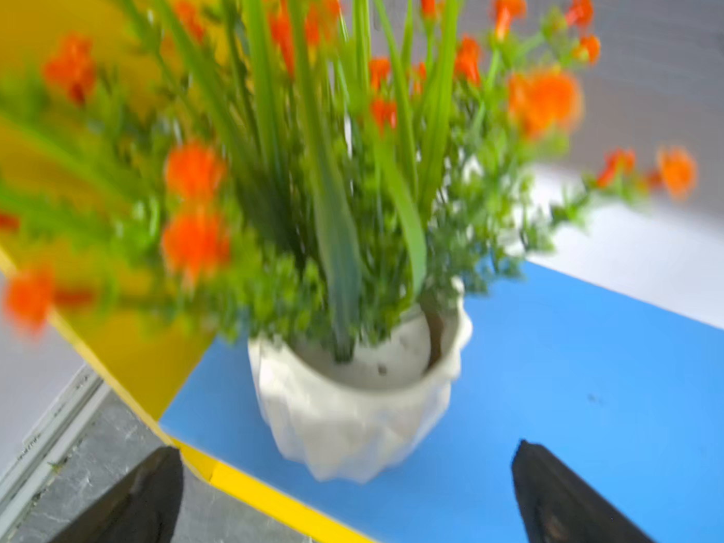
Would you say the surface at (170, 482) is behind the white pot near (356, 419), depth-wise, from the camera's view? No
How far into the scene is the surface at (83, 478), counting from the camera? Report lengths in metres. 0.261 m
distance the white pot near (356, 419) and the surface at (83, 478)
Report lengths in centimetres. 28.2 cm
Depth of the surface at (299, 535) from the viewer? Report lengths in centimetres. 26.5 cm
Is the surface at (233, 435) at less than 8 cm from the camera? No
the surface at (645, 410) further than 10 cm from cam Yes
